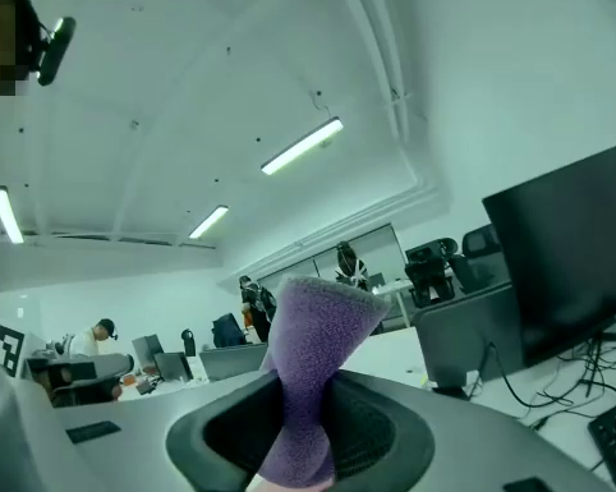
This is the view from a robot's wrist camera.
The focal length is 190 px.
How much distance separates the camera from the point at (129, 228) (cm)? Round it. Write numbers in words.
three hundred nineteen centimetres

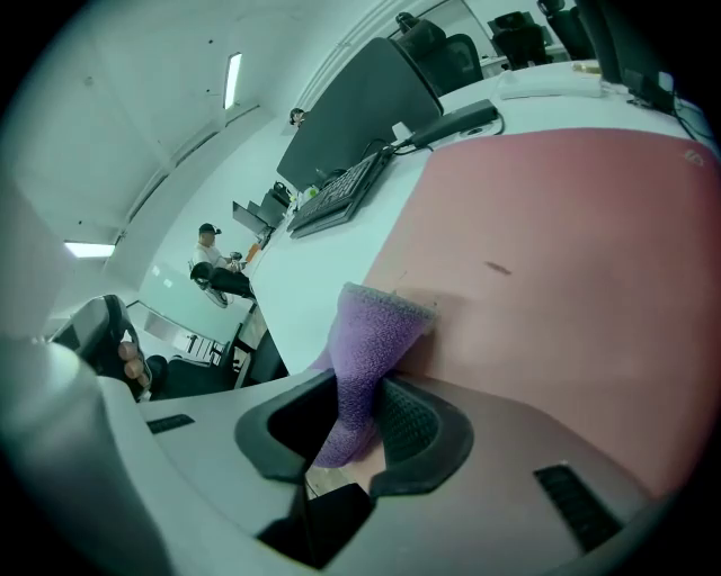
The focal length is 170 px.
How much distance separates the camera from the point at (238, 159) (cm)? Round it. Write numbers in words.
two hundred seventy-three centimetres

